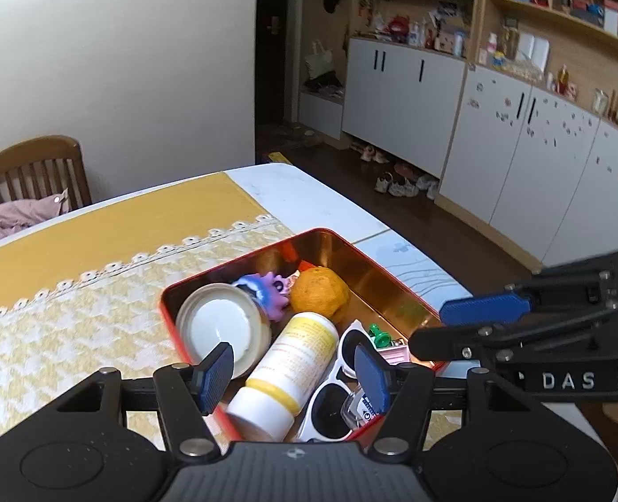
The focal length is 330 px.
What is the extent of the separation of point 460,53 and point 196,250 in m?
1.98

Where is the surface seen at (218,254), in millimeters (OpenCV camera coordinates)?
(-109, 4, 388)

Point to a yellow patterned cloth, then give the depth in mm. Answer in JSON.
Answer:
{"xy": [54, 329], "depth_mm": 272}

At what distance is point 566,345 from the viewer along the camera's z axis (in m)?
0.09

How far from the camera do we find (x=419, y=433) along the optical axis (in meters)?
0.06

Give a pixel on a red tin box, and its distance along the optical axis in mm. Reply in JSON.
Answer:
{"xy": [255, 256], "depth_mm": 304}

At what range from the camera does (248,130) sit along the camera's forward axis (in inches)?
51.03

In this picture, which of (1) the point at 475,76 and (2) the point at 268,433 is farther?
(1) the point at 475,76

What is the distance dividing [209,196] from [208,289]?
27.9cm

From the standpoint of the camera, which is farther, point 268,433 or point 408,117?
point 408,117

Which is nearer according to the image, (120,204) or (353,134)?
(120,204)

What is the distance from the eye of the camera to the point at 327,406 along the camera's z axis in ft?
0.71

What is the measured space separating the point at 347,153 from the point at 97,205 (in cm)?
238.7

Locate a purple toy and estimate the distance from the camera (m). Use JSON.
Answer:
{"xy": [266, 290], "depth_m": 0.274}

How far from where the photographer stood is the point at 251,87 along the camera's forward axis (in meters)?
1.19

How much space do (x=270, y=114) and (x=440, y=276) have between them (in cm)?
293.3

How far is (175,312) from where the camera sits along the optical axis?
263 millimetres

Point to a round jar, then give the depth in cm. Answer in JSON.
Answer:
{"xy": [223, 325], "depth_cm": 24.5}

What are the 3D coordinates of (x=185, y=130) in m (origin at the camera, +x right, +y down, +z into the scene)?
(-0.458, -0.460, 1.128)

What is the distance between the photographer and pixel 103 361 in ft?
0.84

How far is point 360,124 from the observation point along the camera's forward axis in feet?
7.87
